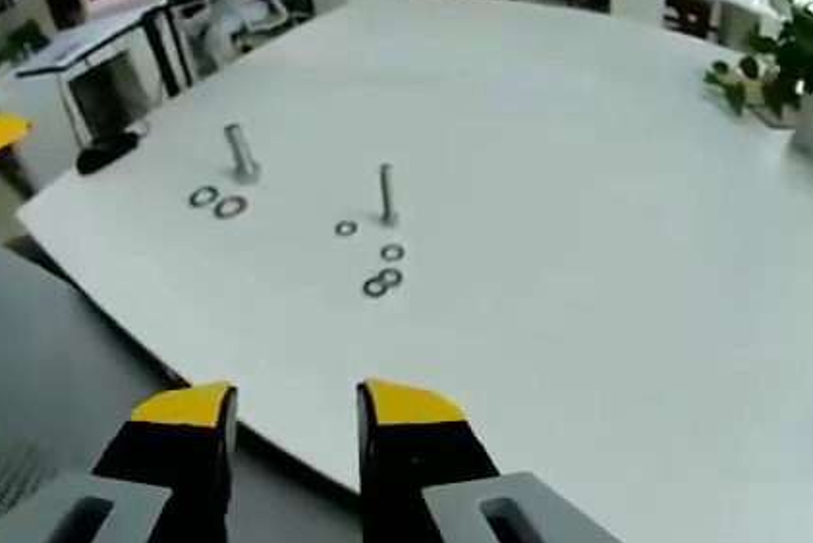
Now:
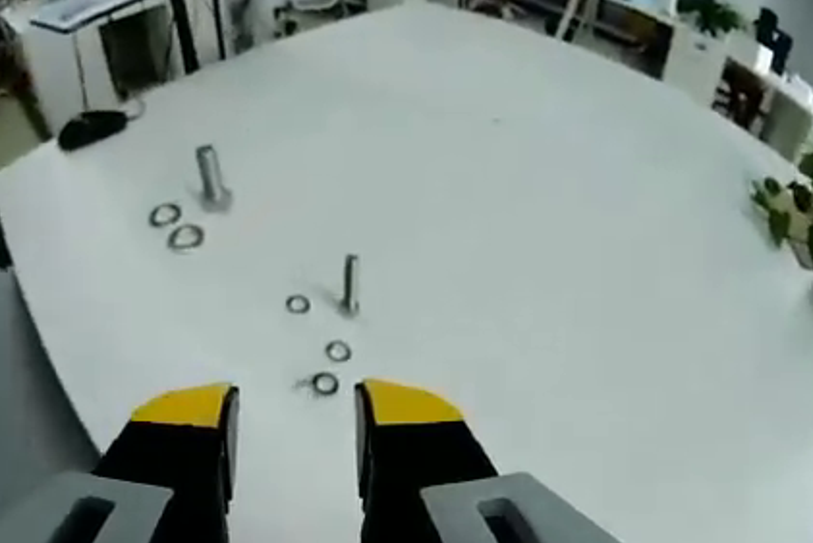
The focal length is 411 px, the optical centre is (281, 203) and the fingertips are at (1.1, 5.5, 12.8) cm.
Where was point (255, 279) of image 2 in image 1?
[301, 223]
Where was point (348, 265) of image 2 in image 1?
[383, 176]
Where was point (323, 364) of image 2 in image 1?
[380, 265]
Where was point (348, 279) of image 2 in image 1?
[385, 191]
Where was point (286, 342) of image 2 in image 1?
[341, 261]
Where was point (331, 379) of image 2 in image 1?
[393, 273]
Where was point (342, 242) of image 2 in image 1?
[373, 165]
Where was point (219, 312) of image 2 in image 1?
[278, 252]
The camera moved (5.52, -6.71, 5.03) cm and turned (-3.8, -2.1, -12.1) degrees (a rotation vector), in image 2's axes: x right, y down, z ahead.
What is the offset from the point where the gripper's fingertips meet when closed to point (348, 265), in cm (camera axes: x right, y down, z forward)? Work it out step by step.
Match in image 1: (383, 176)
Lens distortion: small
Without the rotation = (383, 176) rotated by (3.8, 2.1, 12.1) degrees = (406, 172)
Disparity in y = 172 - 265 = -93 px
Pixels from centre = 172 - 203 = -31 px
Depth = (focal length * move down - pixels from centre * move ahead) / disparity = (411 * (-6.71) - (-31) * 5.03) / (-93) = (-2757.81 - (-155.93)) / (-93) = -2601.88 / (-93) = 28.0 cm
Right of the camera ≈ 4.7 cm
Down from the camera ≈ 4.3 cm
From the fingertips = (right, down, depth) - fingertips = (4.7, 4.3, 28.0) - (1.1, 5.5, 12.8) = (3.6, -1.2, 15.2) cm
Between the fingers? no
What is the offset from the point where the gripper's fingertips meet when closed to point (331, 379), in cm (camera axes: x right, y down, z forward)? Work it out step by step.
Match in image 1: (393, 273)
Lens distortion: too large to triangulate
Estimated depth ≈ 26.4 cm
Right of the camera ≈ 3.5 cm
Down from the camera ≈ 12.2 cm
From the fingertips = (right, down, depth) - fingertips = (3.5, 12.2, 26.4) - (1.1, 5.5, 12.8) = (2.4, 6.7, 13.6) cm
Between the fingers? no
